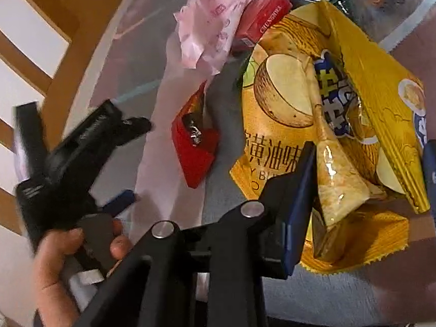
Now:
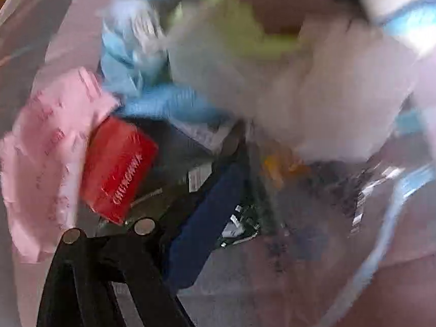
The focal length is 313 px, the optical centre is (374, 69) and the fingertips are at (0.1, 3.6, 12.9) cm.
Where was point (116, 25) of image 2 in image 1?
out of view
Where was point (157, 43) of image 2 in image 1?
out of view
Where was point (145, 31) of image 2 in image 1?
out of view
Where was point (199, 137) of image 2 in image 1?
[318, 0]
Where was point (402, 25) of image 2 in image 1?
out of view
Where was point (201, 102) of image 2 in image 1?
out of view
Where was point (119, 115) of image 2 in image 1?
out of view
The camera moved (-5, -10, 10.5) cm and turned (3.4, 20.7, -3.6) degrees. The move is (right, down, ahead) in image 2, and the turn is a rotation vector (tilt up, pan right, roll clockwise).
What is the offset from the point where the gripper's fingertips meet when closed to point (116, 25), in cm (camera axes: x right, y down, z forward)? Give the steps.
In image 1: out of view, so can't triangulate
Depth by eye ≈ 14.5 cm
Right of the camera ≈ -16.3 cm
Down from the camera ≈ -2.8 cm
Offset = (right, down, depth) − fingertips = (-16.3, -2.8, 14.5) − (0.1, 3.6, 12.9) = (-16.4, -6.4, 1.6) cm
Is that point where the fingertips would close? no
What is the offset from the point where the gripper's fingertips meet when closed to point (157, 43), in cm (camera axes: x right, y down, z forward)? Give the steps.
In image 1: out of view, so can't triangulate
Depth by eye ≈ 13.5 cm
Right of the camera ≈ -11.4 cm
Down from the camera ≈ -1.4 cm
Offset = (right, down, depth) − fingertips = (-11.4, -1.4, 13.5) − (0.1, 3.6, 12.9) = (-11.5, -5.0, 0.6) cm
Is that point where the fingertips would close? no
